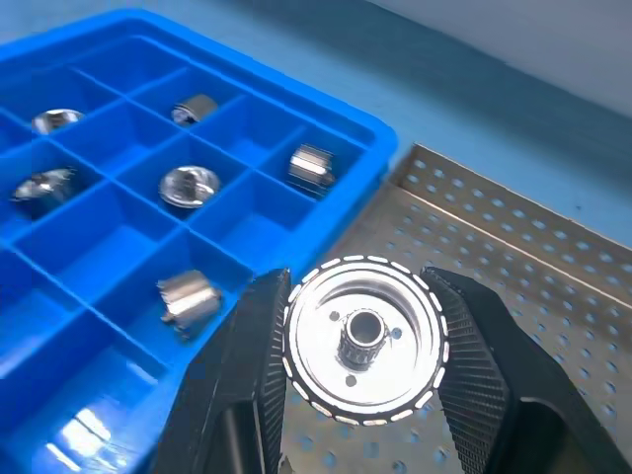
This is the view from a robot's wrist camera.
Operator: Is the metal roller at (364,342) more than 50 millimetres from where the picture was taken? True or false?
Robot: True.
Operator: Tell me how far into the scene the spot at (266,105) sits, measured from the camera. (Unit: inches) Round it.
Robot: About 11 inches.
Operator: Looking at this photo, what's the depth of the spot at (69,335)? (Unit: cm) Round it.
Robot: Roughly 17 centimetres from the viewpoint.
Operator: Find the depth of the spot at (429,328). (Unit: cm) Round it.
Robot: 8 centimetres from the camera.
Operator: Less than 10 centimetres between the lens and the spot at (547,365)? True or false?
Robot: True.
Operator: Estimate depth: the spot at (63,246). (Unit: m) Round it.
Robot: 0.22 metres or so.
